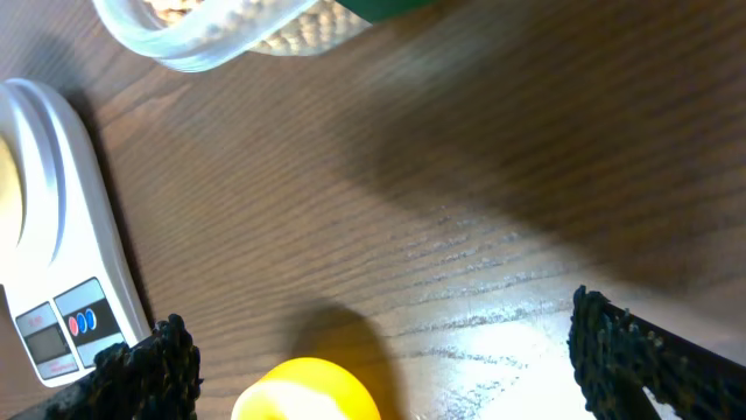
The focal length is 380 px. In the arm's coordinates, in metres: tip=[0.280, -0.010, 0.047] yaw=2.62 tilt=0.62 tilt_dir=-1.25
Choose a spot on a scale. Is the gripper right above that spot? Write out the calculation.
Scale: at (71, 293)
Where the gripper would land: (443, 293)
Error right in the picture ≈ -0.249 m
Error up in the picture ≈ -0.028 m
Picture right, in the arm's axes = (cos(yaw), sin(yaw)) = (cos(2.62), sin(2.62)) = (-0.867, 0.498)
Picture up, in the arm's axes = (-sin(yaw), cos(yaw)) = (-0.498, -0.867)
Move = error right × picture right + error up × picture up = -0.249 × (-0.867, 0.498) + (-0.028) × (-0.498, -0.867) = (0.230, -0.100) m
Target = tip + move = (0.280, -0.010) + (0.230, -0.100) = (0.510, -0.110) m
Length of the move = √(0.230² + (-0.100)²) = 0.251 m
Lined up (within 0.02 m)? 0.251 ≥ 0.02, so no
